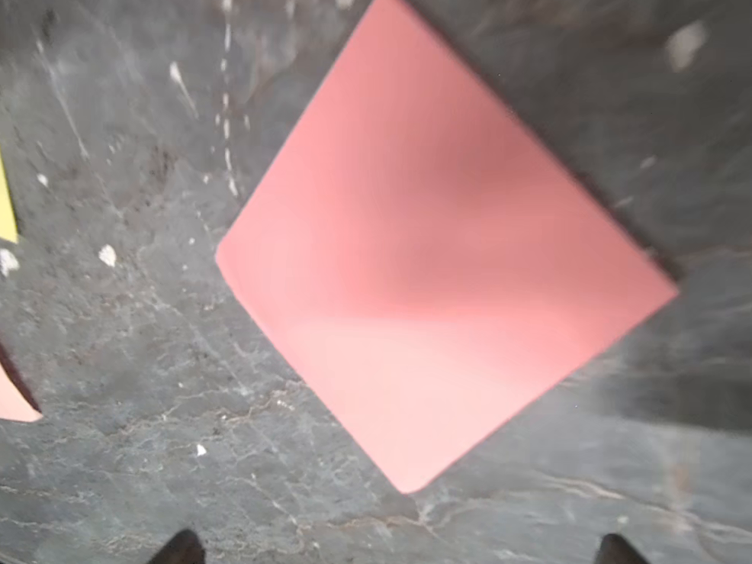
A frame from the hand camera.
<question>Set the gripper width for the pink page seen at (438, 247): how wide is it? A rough figure will do.</question>
<answer>approximately 80 millimetres</answer>
